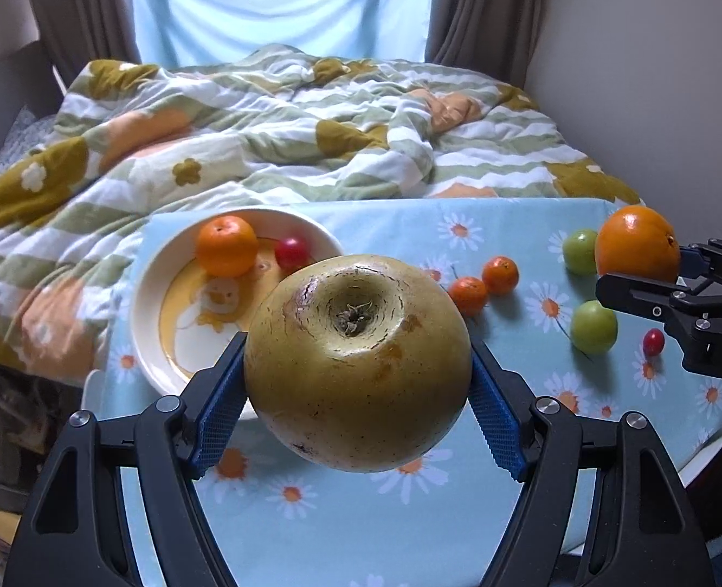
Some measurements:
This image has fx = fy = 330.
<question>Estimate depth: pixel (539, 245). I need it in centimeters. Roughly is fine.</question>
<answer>35</answer>
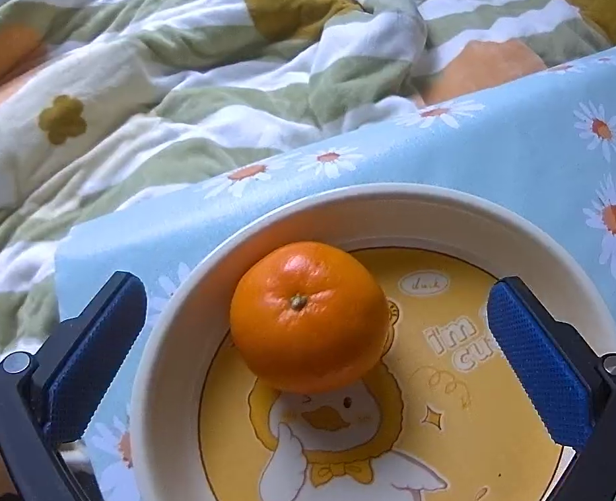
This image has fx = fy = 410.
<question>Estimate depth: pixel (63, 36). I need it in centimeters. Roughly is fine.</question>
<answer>52</answer>
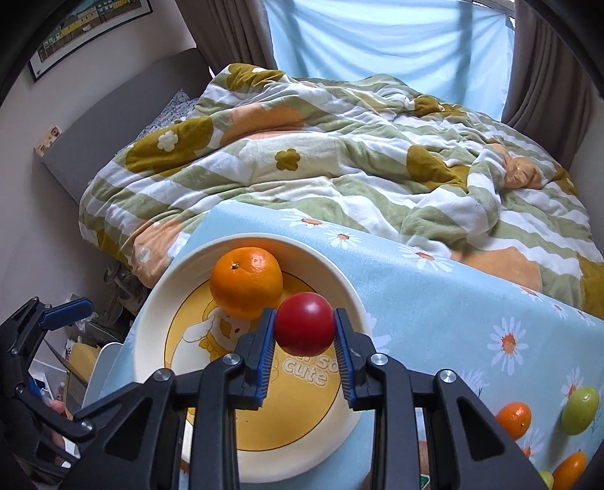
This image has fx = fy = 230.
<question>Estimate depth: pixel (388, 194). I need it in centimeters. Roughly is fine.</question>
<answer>48</answer>
